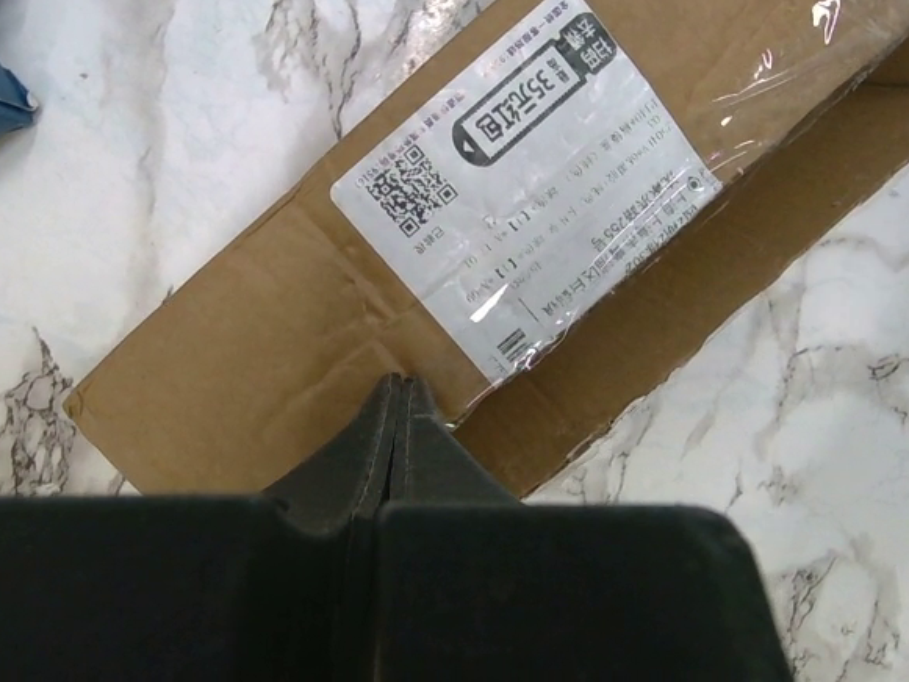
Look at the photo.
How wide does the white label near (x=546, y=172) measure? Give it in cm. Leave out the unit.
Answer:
7.4
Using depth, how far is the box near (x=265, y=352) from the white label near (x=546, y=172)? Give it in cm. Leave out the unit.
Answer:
8.0
